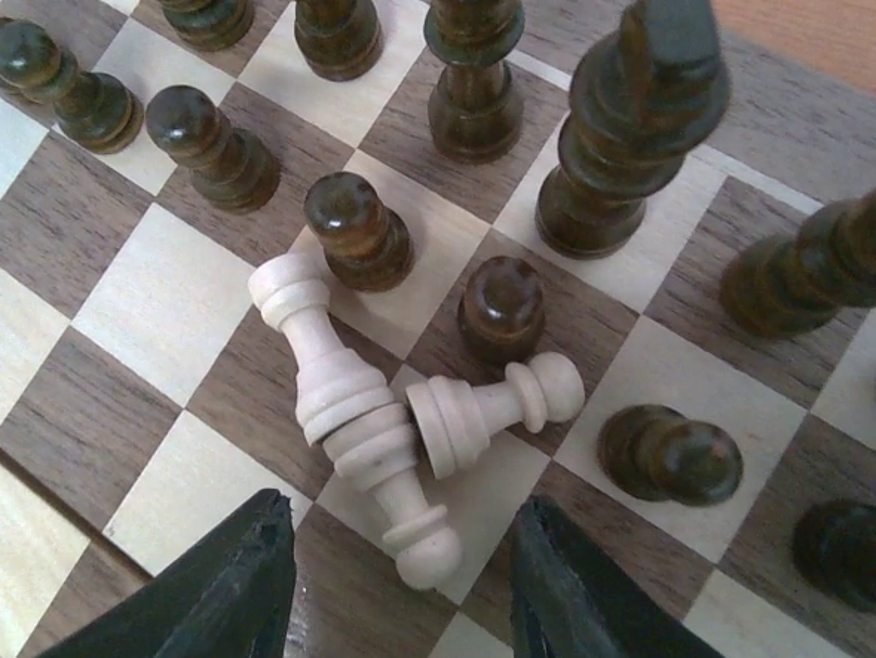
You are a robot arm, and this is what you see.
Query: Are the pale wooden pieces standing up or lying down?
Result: The pale wooden pieces are lying on their sides.
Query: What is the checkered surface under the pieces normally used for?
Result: It is normally used for playing chess.
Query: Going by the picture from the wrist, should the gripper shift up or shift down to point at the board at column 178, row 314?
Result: In the picture, up.
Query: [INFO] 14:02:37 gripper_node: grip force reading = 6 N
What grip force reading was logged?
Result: 6 N
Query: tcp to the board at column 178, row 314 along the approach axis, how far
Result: About 0.030 m along the axis.
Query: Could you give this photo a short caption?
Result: Fallen pale chess pieces among dark ones
